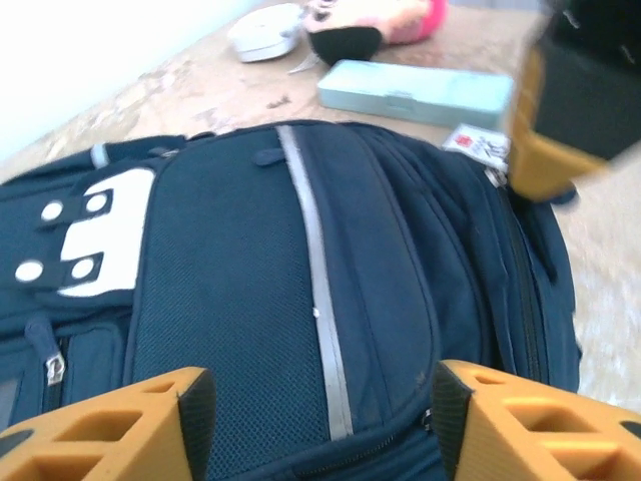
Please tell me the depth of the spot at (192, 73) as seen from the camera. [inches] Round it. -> Roughly 23 inches from the viewpoint.
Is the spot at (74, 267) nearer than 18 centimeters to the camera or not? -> no
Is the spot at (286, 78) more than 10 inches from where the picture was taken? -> yes
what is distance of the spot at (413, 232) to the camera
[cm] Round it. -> Approximately 22 centimeters.
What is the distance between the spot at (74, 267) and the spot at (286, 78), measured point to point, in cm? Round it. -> Just about 36 centimeters.
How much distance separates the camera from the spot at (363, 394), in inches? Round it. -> 6 inches from the camera.
